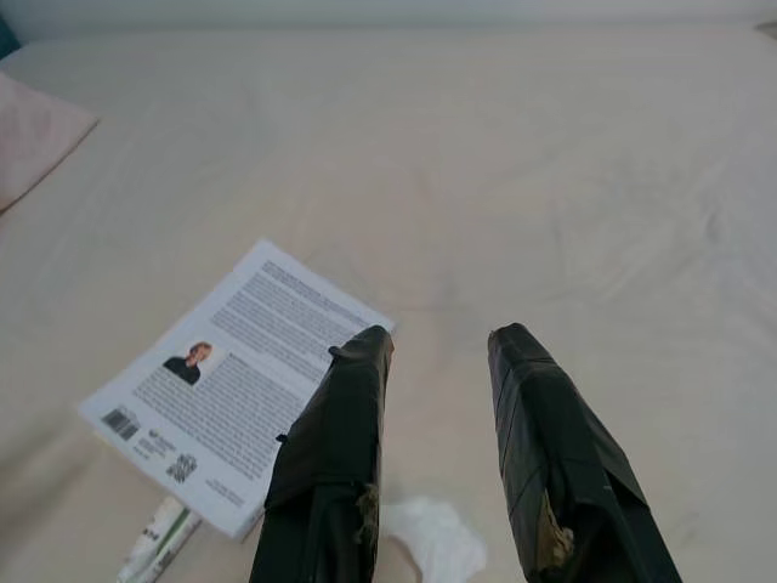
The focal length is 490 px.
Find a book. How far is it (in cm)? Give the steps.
Pixel: (237, 381)
Opposite edges: (155, 481), (307, 267)
Size in pixels = √((307 − 155)² + (481 − 267)²) = 262 px
Actual size ≈ 20.0 cm
Depth = focal length × actual size / size in pixels = 490 × 20.0 / 262 = 37.4 cm
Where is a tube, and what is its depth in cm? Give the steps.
Pixel: (156, 537)
Opposite edges: (139, 535), (171, 559)
Size in pixels = √((171 − 139)² + (559 − 535)²) = 40 px
Actual size ≈ 2.6 cm
Depth = focal length × actual size / size in pixels = 490 × 2.6 / 40 = 31.9 cm
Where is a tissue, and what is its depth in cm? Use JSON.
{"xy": [431, 537], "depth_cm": 30.5}
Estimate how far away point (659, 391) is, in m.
0.361
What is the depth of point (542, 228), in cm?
48.2
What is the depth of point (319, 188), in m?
0.546
